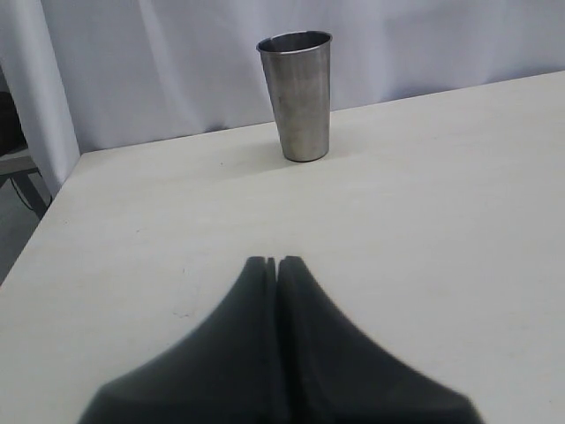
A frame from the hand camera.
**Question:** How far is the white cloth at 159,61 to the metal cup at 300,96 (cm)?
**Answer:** 23.7

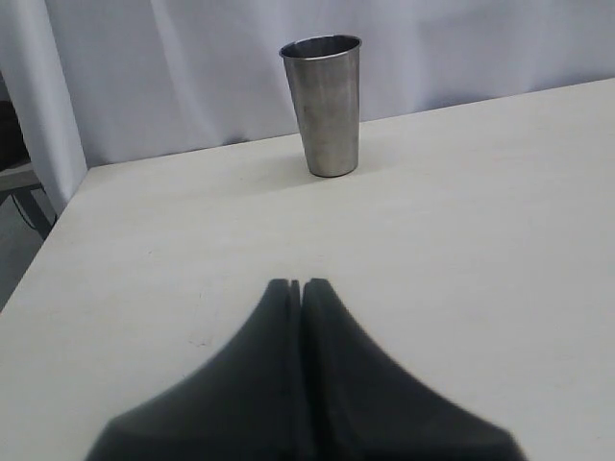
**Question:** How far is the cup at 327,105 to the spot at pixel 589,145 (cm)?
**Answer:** 29.2

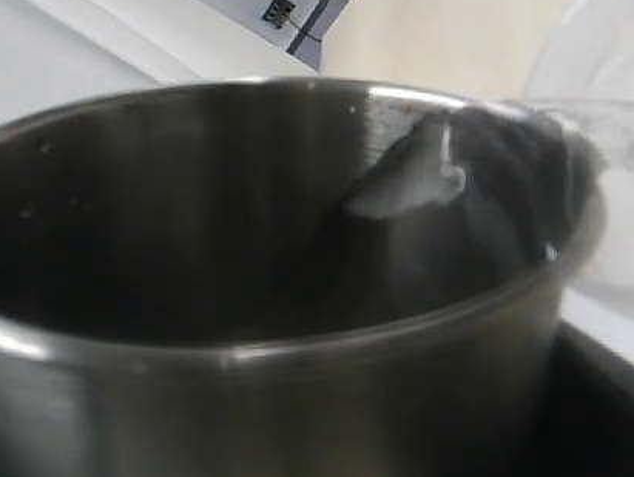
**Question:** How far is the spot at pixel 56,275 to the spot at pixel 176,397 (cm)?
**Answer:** 7.3

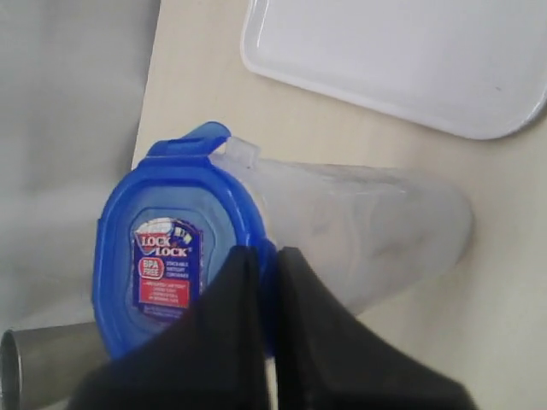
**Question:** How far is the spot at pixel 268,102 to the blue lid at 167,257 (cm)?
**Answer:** 24.3

